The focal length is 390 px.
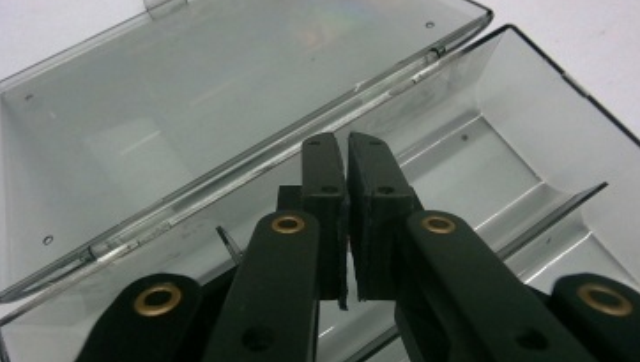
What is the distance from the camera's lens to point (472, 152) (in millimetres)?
164

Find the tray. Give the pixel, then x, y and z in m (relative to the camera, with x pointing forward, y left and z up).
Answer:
(506,175), at (0.160, -0.077, 0.002)

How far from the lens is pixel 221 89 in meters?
0.181

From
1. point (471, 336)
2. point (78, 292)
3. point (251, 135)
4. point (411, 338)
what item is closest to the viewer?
point (471, 336)

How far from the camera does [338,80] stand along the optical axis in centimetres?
18.3

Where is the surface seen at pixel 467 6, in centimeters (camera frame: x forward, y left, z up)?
(19.8, -7.6, 9.0)

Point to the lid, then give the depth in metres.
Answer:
[205,105], 0.178 metres

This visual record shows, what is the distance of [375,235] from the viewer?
0.279 ft

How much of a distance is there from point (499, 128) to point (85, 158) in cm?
18.1

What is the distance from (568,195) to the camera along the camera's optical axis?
151 mm

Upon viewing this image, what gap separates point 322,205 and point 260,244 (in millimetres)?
18

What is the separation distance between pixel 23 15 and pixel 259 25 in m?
0.128

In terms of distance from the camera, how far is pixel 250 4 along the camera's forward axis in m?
0.200

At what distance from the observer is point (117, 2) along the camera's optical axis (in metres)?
0.204

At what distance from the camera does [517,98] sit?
0.146 meters

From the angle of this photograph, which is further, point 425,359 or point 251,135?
point 251,135

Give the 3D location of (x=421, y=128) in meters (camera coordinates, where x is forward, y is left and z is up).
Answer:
(0.165, -0.044, 0.023)

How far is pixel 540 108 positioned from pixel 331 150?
86 millimetres

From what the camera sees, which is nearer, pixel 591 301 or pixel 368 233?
pixel 591 301
